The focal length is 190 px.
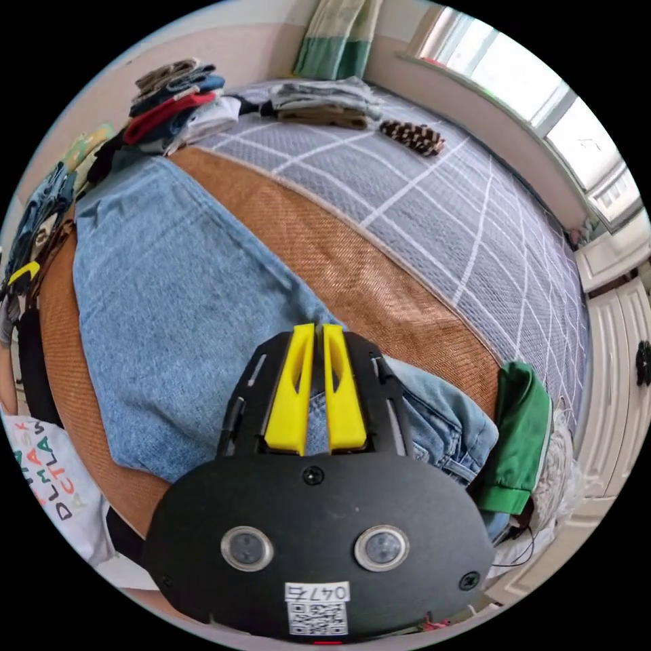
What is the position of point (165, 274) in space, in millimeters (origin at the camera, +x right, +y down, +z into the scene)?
(-287, -97, 253)

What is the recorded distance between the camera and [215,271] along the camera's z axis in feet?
0.888

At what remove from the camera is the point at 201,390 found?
226mm

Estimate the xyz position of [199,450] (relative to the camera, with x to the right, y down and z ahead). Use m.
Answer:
(-0.182, 0.170, 0.200)

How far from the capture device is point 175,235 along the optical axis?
0.882ft

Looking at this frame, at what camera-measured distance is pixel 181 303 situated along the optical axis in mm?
251

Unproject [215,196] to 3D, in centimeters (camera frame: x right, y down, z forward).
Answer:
(-23.7, -27.9, 30.2)

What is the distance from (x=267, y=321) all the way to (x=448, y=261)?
405mm

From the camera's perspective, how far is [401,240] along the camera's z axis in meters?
0.357

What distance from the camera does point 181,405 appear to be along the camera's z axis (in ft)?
0.697

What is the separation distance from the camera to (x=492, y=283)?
386 mm

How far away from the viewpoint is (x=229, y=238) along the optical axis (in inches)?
11.23

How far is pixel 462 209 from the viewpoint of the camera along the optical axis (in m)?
0.443

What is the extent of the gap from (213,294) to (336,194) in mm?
319

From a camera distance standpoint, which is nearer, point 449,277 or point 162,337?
point 162,337

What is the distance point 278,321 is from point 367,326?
5.52 inches

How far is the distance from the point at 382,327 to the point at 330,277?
0.121 metres

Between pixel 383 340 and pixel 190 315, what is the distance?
1.013 feet

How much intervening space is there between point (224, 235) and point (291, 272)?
148 millimetres

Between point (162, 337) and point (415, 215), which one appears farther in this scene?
point (415, 215)
